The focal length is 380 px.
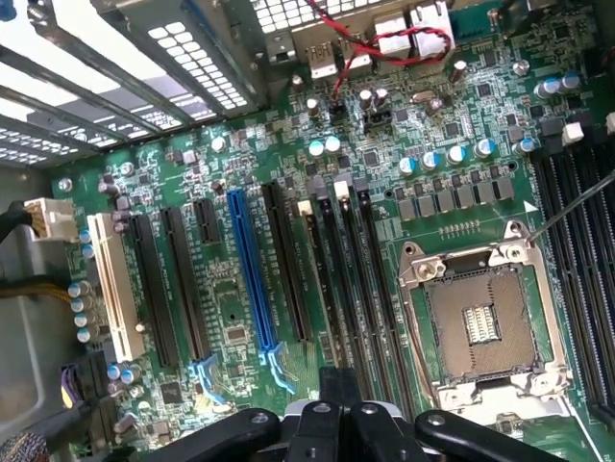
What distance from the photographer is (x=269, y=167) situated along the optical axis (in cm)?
21.9

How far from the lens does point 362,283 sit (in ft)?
0.687

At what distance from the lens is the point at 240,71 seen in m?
0.170

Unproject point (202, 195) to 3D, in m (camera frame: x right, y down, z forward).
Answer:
(-0.062, -0.023, 0.224)

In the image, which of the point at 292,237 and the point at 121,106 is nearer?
the point at 121,106

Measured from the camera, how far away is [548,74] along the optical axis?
0.656ft

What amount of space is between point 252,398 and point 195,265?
0.085 meters

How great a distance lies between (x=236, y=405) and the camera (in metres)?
0.222

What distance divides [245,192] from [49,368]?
15.0 cm

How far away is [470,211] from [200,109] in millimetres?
157

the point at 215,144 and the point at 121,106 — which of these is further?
the point at 215,144

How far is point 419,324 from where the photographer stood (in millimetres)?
209

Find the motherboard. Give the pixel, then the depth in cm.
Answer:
(239, 319), 22.2 cm

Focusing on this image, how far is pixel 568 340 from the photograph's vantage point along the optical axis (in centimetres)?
20.1

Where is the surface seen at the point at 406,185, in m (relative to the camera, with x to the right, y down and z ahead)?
(0.056, -0.028, 0.209)

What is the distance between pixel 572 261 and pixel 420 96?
0.119 metres

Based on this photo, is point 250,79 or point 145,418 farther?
point 145,418

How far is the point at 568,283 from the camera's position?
19.5 centimetres
